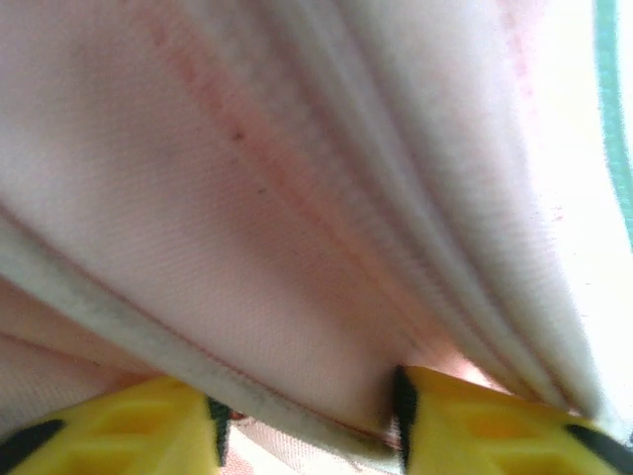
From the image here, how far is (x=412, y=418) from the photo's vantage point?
8.4 cm

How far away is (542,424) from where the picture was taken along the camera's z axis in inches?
2.54

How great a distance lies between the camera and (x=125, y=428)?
0.064 m

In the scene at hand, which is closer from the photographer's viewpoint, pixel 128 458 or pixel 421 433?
pixel 128 458

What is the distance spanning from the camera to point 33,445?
2.24 inches

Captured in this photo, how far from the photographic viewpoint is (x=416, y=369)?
0.087 m

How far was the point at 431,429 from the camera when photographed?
0.246 ft

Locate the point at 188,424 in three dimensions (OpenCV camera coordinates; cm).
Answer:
(-2.1, 3.2, 6.8)

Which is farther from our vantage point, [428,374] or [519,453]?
[428,374]

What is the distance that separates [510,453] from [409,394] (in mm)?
30

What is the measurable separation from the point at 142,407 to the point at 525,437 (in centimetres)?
6.5

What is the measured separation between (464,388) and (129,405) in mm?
63

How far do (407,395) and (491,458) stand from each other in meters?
0.031

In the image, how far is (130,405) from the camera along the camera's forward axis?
6.9cm

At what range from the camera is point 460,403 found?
71 millimetres

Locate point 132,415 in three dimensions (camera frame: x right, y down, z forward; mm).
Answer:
(-31, 30, 67)
